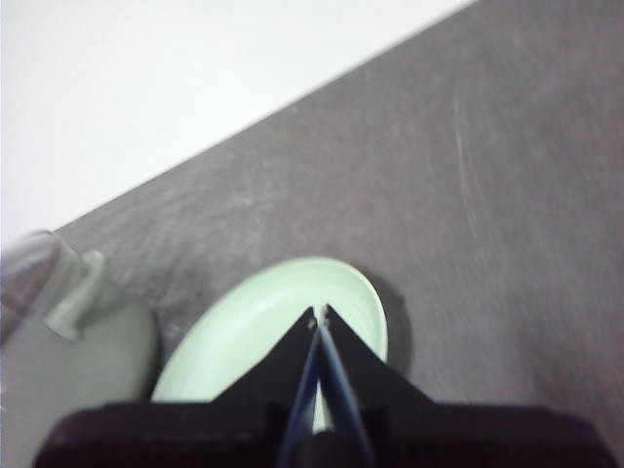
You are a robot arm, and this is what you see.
Point column 152, row 158 — depth? Answer: Around 853mm
Point column 386, row 156 — depth? Answer: Around 483mm
Point column 118, row 329 — depth? Answer: Around 362mm
Point column 6, row 380 — depth? Answer: Around 288mm
Point column 28, row 212 — depth? Answer: Around 947mm
Point column 506, row 30 — depth? Answer: Around 550mm
Could you estimate how far point column 117, row 19 is from the camera? Answer: Around 694mm
Based on this photo, what's the distance between point column 152, row 158 and point column 506, row 30? Answer: Around 642mm
